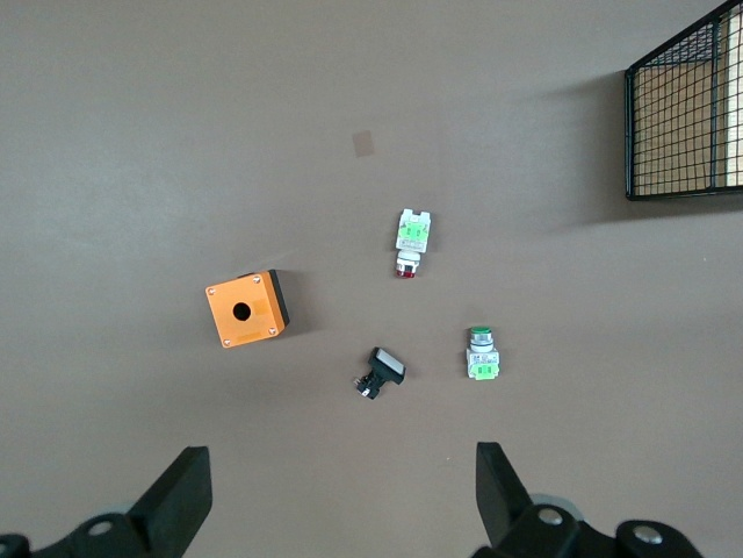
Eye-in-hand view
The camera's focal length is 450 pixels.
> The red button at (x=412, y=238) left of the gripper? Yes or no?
no
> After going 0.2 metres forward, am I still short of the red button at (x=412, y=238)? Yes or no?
yes
